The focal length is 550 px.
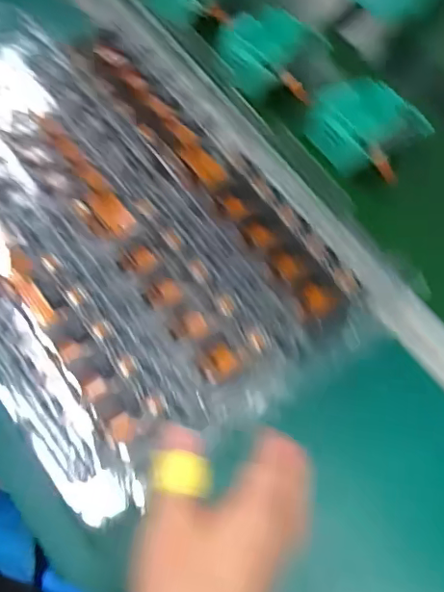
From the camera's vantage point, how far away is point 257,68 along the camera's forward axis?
0.54 meters

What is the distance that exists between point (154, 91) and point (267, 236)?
0.547ft

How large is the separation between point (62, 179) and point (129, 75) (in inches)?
4.99

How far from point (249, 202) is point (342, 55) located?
22.6cm

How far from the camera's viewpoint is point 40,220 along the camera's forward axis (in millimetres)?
411

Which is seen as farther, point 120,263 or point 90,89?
point 90,89

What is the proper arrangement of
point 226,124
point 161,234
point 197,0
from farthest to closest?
point 197,0 > point 226,124 > point 161,234

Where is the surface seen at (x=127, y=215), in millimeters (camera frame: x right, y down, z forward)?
(-72, -59, 424)

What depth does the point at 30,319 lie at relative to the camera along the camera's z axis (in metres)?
0.38

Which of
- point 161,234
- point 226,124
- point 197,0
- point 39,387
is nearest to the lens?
point 39,387

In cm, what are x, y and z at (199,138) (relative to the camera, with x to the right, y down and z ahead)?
(-1.9, -12.5, 46.7)

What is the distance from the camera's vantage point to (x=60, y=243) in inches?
15.99

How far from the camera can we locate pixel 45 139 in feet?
1.47

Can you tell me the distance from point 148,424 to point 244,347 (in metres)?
0.09

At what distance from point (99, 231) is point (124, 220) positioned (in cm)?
2.0

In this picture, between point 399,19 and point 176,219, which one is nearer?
point 176,219

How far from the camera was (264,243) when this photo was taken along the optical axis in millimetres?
427

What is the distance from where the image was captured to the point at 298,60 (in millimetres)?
584

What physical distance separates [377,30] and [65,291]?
1.494 feet

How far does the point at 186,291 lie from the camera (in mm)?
397

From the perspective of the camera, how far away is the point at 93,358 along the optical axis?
0.37m

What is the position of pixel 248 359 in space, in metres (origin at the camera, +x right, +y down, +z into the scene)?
(0.018, 0.046, 0.378)

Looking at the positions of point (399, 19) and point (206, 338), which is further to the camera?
point (399, 19)
